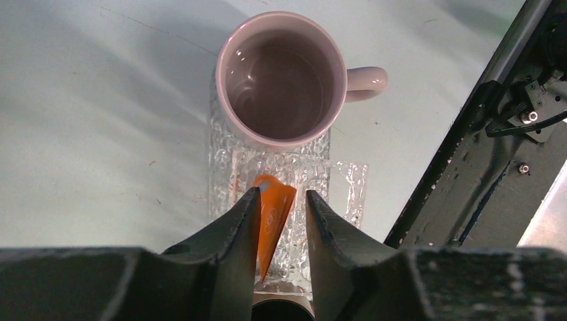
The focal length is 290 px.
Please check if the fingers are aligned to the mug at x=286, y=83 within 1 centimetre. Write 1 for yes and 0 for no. 0
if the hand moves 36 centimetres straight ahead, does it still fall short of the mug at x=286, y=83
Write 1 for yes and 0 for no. 0
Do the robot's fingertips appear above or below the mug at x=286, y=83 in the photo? below
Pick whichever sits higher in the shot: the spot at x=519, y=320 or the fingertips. the fingertips
